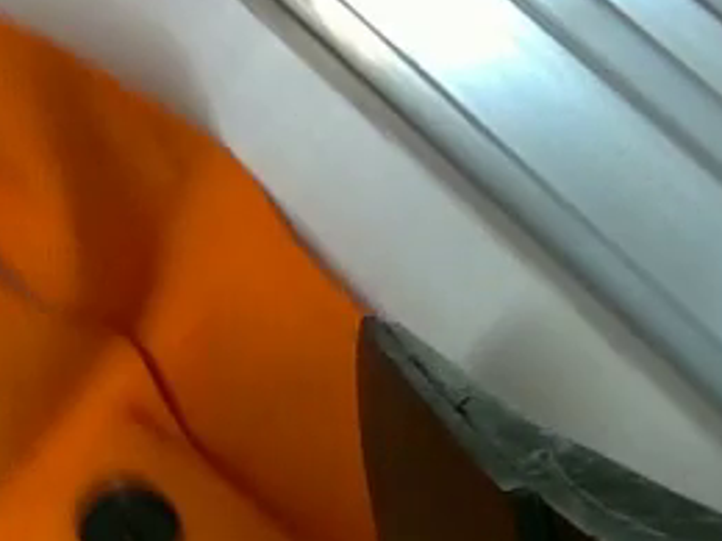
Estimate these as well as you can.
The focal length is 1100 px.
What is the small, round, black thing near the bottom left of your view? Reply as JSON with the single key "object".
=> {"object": "button"}
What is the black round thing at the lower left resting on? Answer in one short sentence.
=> It is on the orange fabric.
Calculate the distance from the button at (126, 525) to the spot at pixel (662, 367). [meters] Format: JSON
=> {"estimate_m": 0.098}
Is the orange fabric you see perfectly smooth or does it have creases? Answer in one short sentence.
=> The orange fabric has creases in it.
